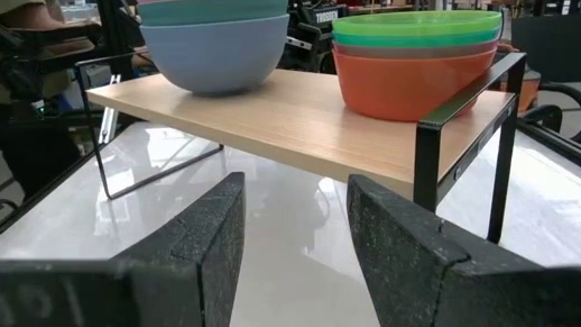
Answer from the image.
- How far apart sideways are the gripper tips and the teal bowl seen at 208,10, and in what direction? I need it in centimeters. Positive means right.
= -6.2
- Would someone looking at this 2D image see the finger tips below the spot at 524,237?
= No
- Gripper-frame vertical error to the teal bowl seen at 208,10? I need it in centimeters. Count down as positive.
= -3.9
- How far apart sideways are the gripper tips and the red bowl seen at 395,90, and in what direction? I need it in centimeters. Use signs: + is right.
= +8.2
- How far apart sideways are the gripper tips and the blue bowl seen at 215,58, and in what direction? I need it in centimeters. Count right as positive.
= -5.7
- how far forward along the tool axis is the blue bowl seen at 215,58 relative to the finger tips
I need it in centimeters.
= 25.3
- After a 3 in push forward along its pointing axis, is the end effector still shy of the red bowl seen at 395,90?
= Yes
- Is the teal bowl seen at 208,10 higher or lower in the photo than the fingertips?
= Higher
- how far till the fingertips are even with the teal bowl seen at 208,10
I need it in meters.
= 0.247
